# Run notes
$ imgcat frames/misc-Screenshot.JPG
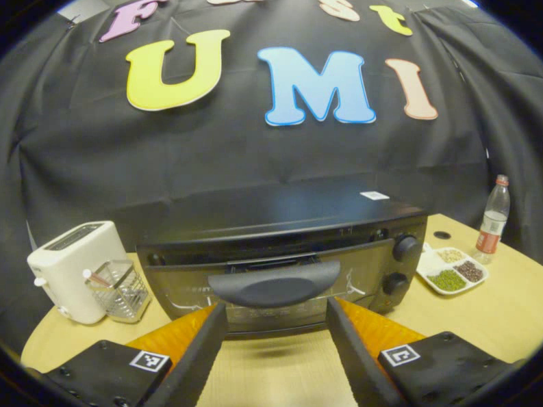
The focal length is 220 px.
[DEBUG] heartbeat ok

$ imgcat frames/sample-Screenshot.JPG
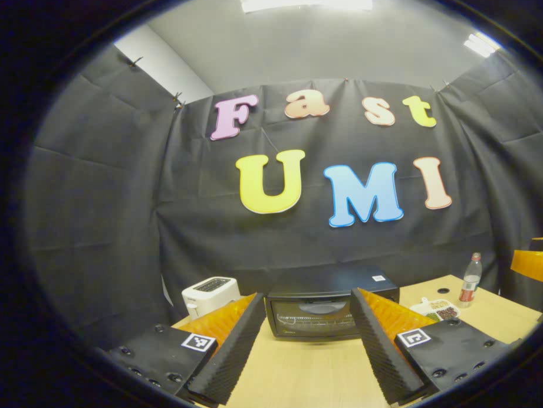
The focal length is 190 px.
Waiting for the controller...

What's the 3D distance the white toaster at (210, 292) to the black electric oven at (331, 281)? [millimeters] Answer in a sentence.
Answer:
They're about 400 mm apart.
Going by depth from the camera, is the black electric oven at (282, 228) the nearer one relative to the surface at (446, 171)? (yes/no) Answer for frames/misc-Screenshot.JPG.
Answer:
yes
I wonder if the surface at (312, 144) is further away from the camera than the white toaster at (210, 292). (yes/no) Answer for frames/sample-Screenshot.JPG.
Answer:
yes
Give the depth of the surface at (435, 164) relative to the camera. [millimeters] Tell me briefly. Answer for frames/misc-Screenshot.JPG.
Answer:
Somewhere near 639 mm.
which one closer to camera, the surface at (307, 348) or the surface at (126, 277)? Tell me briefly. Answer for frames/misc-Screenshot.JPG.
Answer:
Looks like the surface at (307, 348).
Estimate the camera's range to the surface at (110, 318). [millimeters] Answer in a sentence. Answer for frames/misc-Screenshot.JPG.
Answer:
Its depth is about 296 mm.
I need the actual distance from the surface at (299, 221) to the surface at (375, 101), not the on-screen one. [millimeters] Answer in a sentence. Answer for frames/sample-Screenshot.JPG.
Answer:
I'd say 1024 mm.
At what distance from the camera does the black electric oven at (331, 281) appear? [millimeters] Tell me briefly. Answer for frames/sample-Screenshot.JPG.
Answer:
Roughly 497 mm.
